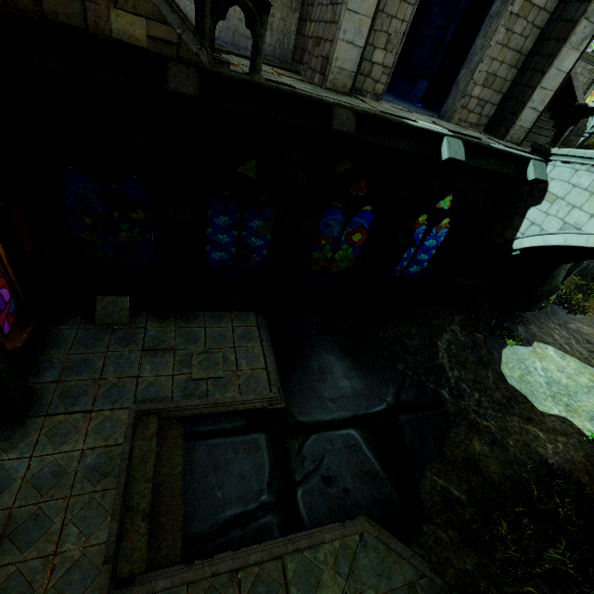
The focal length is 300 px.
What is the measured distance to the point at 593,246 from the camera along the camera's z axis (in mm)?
7734

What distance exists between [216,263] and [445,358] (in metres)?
8.32

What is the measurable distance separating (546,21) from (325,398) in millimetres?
12837

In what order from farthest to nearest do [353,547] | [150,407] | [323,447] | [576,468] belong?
[576,468] > [323,447] > [150,407] > [353,547]

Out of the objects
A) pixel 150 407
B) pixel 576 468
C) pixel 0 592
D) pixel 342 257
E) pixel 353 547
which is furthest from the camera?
pixel 342 257

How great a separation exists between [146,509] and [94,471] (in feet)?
4.07

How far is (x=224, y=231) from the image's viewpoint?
67.2ft

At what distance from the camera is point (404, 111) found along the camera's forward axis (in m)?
8.73

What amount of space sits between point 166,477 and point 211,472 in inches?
34.5

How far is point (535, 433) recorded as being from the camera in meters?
8.94

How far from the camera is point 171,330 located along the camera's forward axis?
845 centimetres

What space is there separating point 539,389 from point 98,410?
1345cm

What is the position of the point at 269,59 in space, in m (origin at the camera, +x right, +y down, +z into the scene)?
(-0.90, -7.78, 9.75)

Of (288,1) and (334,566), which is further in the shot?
(288,1)

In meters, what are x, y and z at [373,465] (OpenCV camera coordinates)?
(1.89, 4.16, 7.33)

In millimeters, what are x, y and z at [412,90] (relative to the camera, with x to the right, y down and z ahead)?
(5426, -9696, 13945)

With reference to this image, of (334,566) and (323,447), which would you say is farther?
(323,447)

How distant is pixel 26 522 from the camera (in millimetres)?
4910

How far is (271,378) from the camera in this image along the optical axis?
8.08m

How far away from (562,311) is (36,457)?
21.1 metres

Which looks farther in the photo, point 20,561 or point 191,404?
point 191,404

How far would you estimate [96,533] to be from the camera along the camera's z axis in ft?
16.4

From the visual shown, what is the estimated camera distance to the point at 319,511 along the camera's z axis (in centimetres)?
631
